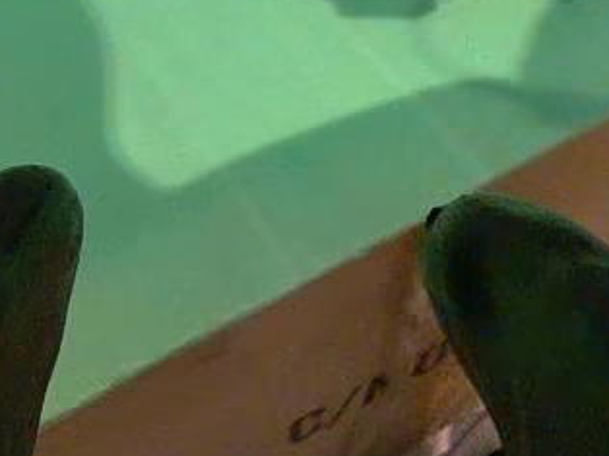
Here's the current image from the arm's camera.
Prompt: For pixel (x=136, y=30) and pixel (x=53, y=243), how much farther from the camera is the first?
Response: 16.8 cm

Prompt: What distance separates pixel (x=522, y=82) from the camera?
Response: 25.8 cm

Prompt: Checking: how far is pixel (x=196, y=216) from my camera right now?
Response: 22.8 cm

